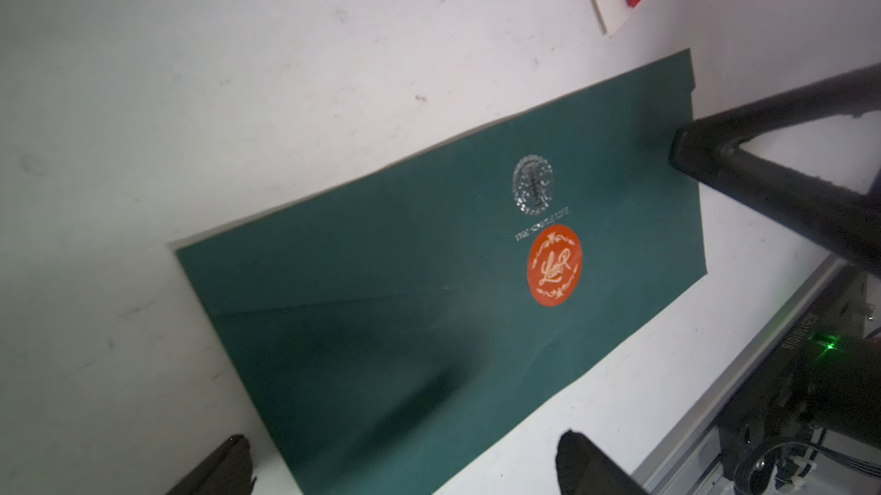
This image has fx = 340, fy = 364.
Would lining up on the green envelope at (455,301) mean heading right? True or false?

true

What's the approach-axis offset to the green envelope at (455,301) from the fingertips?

approx. 36 mm

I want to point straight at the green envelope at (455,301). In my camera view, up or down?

up

